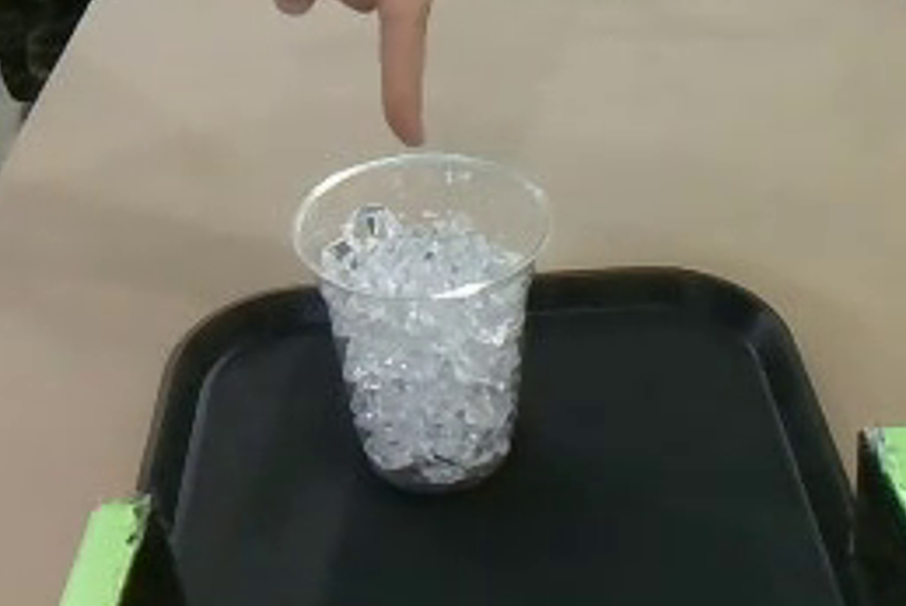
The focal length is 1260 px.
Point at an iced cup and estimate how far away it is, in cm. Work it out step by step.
Pixel: (418, 246)
Endpoints: (421, 155), (421, 488)
Span in pixels = 488 - 155 = 333 px
True span ~ 12.6 cm
Distance = focal length * true span / span in pixels = 1260 * 12.6 / 333 = 47.7 cm
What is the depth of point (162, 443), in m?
0.468
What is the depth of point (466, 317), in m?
0.417
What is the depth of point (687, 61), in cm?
78.9
